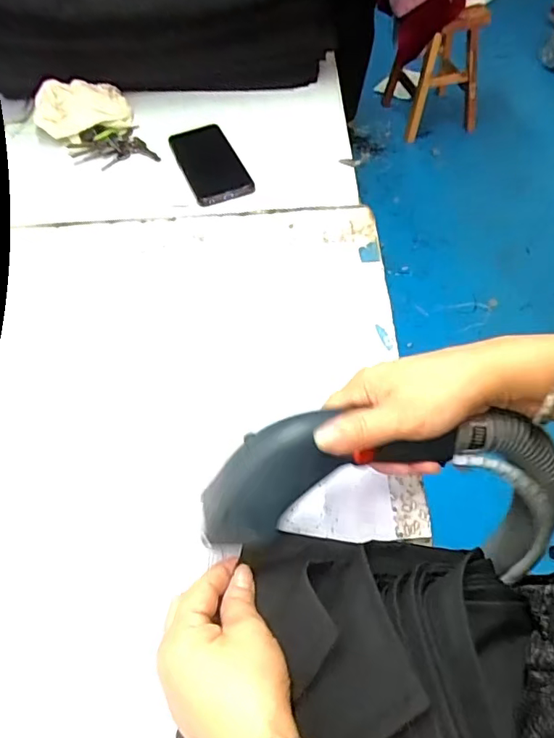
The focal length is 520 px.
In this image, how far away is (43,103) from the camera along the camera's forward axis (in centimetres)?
77.3

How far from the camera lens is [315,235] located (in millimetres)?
619

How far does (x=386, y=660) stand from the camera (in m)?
0.30

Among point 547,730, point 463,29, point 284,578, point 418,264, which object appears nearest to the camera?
point 547,730

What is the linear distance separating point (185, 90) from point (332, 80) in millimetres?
235

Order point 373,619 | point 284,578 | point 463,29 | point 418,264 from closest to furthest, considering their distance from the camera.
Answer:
point 373,619 → point 284,578 → point 418,264 → point 463,29

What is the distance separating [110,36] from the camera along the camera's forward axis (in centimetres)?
75.6

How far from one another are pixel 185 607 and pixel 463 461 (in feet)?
0.71

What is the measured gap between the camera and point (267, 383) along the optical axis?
65.4 cm

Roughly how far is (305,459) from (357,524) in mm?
109

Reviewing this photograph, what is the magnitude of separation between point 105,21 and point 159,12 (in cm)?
8.3

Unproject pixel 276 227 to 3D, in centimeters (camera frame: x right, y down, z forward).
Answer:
(0.0, -17.0, 63.0)

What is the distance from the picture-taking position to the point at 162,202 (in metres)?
0.67

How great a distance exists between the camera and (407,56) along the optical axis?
2.28 metres

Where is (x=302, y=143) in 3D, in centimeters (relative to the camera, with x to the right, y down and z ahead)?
(4.2, -37.9, 87.8)

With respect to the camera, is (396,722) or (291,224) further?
(291,224)

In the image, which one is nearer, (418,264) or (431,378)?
(431,378)

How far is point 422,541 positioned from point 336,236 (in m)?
0.36

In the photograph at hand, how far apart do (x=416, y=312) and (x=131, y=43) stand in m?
1.23

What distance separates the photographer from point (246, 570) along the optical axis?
0.36 m

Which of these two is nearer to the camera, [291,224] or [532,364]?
[532,364]

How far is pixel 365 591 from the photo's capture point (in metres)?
0.34

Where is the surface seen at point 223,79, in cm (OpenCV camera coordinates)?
(-8.3, -45.3, 81.9)
